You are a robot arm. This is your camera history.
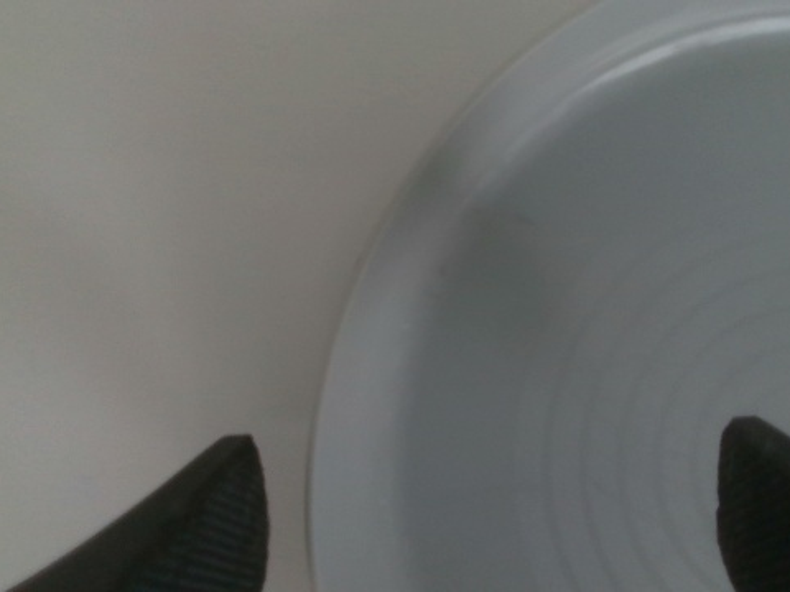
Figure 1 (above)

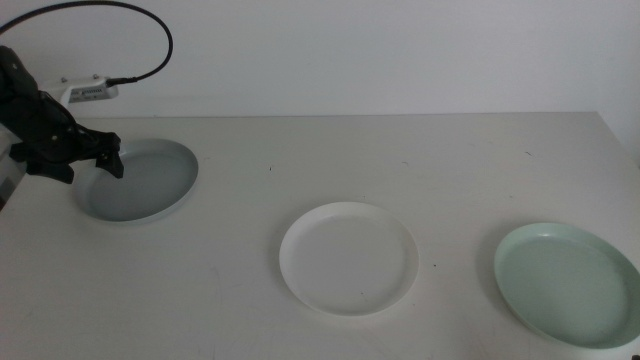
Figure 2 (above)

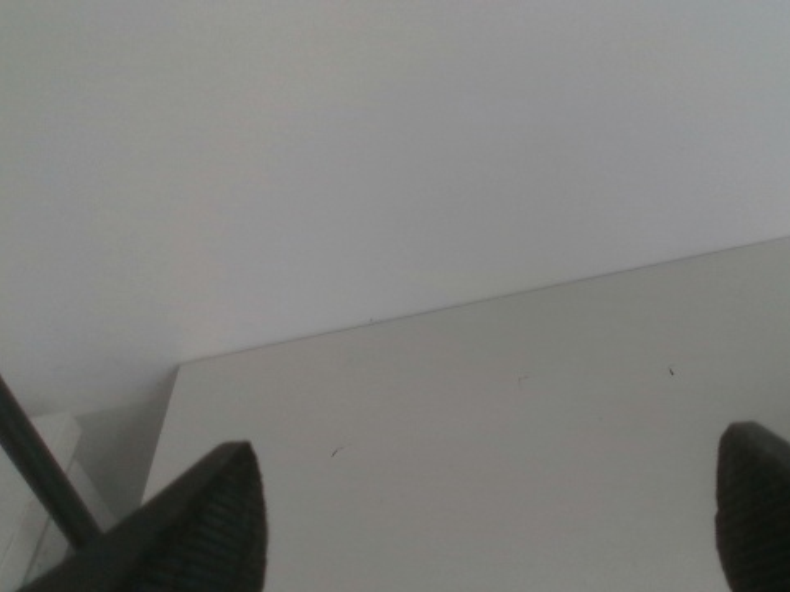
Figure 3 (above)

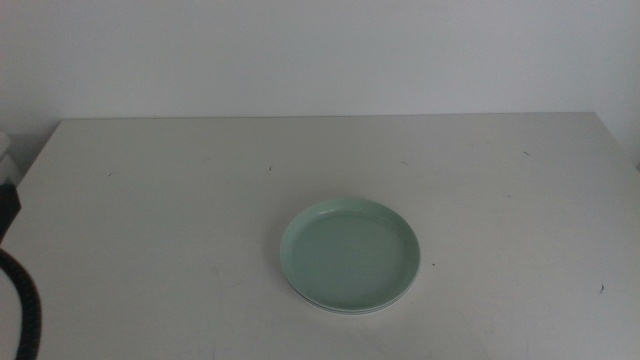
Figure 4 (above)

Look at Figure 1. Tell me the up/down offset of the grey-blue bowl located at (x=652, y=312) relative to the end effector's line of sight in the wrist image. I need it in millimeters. 13 mm up
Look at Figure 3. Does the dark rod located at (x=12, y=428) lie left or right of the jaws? left
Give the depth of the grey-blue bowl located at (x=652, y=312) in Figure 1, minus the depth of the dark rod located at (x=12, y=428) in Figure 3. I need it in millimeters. -284 mm
